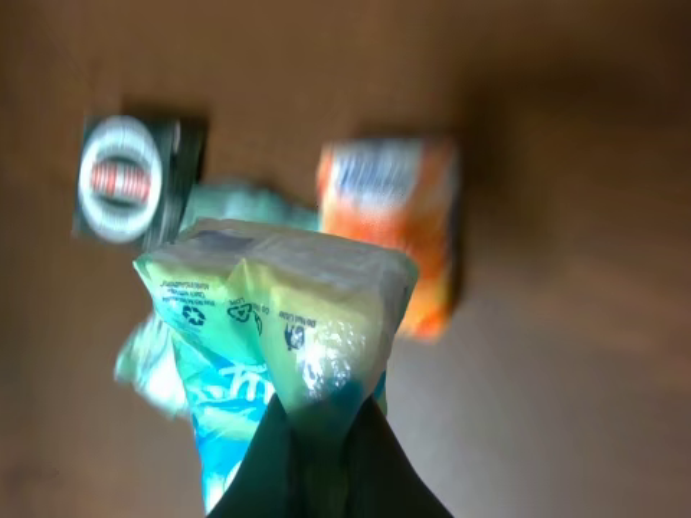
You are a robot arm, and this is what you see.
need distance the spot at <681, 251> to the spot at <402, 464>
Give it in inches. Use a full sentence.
As the crow flies, the spot at <681, 251> to the spot at <402, 464> is 6.7 inches.
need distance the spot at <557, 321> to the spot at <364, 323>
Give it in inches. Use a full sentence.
As the crow flies, the spot at <557, 321> to the spot at <364, 323> is 5.7 inches.
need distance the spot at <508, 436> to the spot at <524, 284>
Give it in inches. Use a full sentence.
As the crow flies, the spot at <508, 436> to the spot at <524, 284> is 2.6 inches.
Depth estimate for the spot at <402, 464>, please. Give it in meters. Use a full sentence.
The distance from the camera to the spot at <402, 464> is 0.064 meters.
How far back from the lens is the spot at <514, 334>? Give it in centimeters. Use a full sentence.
The depth of the spot at <514, 334> is 20.2 centimeters.
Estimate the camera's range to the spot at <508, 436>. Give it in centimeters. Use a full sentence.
The camera is separated from the spot at <508, 436> by 20.6 centimeters.
